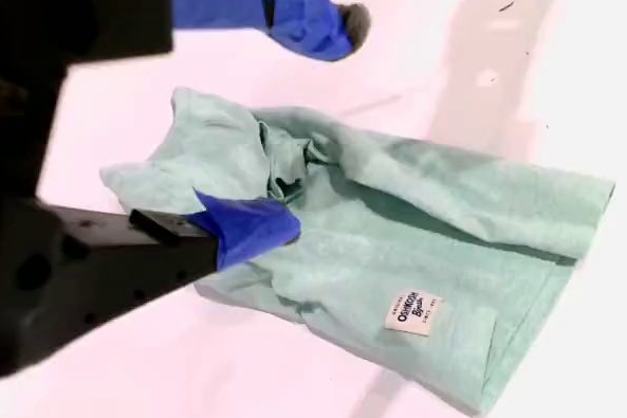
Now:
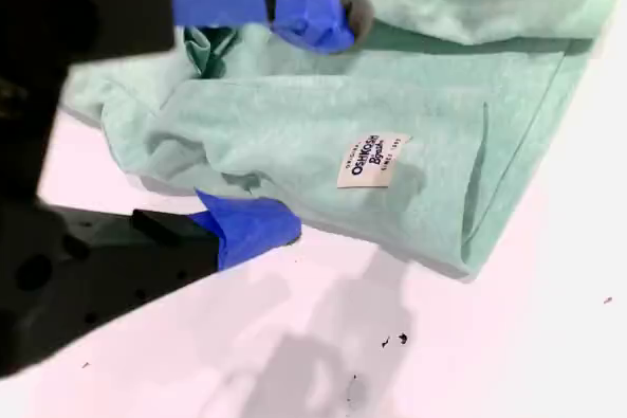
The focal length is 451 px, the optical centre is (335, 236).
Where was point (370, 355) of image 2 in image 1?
out of view
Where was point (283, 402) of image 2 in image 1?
out of view
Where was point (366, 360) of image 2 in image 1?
out of view
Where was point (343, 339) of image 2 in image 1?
out of view
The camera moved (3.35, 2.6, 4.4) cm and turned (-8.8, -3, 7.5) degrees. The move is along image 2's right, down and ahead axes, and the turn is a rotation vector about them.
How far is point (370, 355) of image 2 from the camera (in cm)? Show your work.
Match in image 1: out of view, so can't triangulate
Estimated depth ≈ 15.8 cm
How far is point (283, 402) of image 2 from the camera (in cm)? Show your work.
Match in image 1: out of view, so can't triangulate
Estimated depth ≈ 17.3 cm
